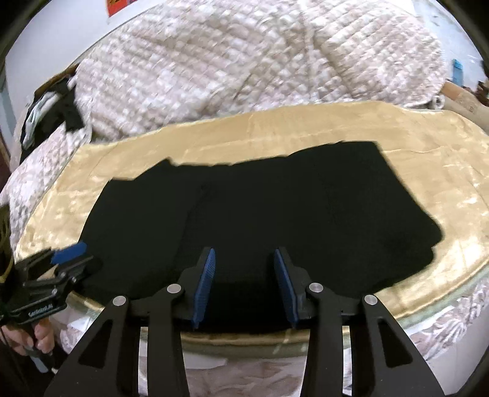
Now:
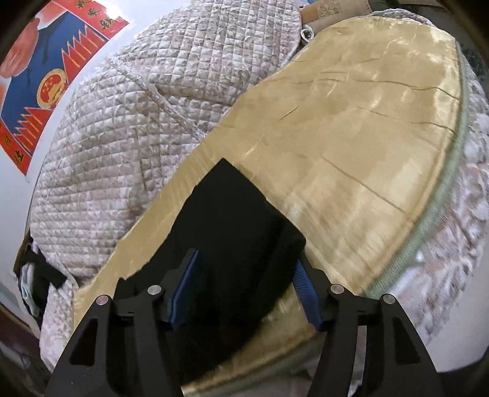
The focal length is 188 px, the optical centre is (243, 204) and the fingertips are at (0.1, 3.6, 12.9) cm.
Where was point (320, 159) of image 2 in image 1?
[440, 205]
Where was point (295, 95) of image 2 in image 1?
[423, 143]
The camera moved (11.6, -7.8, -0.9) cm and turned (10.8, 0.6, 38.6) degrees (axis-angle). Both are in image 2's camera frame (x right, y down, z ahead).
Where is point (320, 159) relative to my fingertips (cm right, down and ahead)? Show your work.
In image 1: (440, 205)
Lens distortion: too large to triangulate
Depth ≈ 14.3 cm
Right of the camera ≈ 6.4 cm
Down from the camera ≈ -3.8 cm
From the fingertips = (right, down, depth) − fingertips = (6.4, -3.8, 14.3) − (0.1, 3.6, 12.9) = (6.3, -7.4, 1.4) cm
Between the fingers? no
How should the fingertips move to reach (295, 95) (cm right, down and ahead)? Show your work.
In image 1: (423, 143)
Lens distortion: too large to triangulate
Depth ≈ 25.5 cm
Right of the camera ≈ 8.4 cm
Down from the camera ≈ -17.4 cm
From the fingertips = (right, down, depth) − fingertips = (8.4, -17.4, 25.5) − (0.1, 3.6, 12.9) = (8.3, -21.0, 12.6) cm
Between the fingers? no
